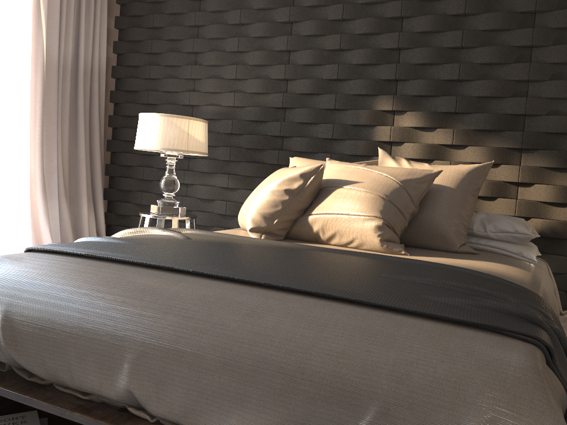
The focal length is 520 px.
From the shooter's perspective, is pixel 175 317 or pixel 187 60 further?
pixel 187 60

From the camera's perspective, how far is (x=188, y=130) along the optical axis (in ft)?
10.8

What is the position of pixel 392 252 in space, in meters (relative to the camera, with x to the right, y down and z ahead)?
(0.47, 0.17, 2.20)

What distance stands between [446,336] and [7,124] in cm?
340

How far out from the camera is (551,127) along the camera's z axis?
2805 millimetres

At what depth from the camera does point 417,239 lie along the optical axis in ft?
8.06

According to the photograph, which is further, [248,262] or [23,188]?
[23,188]

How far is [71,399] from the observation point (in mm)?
1487

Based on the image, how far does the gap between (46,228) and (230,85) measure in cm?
164

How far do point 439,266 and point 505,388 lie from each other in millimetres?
806

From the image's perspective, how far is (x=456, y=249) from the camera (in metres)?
2.37

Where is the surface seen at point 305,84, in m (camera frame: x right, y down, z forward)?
(0.15, -0.87, 3.52)

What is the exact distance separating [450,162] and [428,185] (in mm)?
779

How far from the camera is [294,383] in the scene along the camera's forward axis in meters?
1.17

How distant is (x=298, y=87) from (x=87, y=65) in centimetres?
179

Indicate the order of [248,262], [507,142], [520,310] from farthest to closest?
1. [507,142]
2. [248,262]
3. [520,310]

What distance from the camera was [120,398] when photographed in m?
1.38

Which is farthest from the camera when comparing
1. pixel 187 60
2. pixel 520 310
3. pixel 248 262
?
pixel 187 60

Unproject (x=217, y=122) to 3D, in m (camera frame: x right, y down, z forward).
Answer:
(-0.48, -0.67, 3.91)

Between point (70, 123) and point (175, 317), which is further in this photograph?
point (70, 123)

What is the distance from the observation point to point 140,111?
424 centimetres

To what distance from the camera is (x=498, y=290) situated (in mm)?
1595

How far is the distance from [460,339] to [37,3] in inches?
146
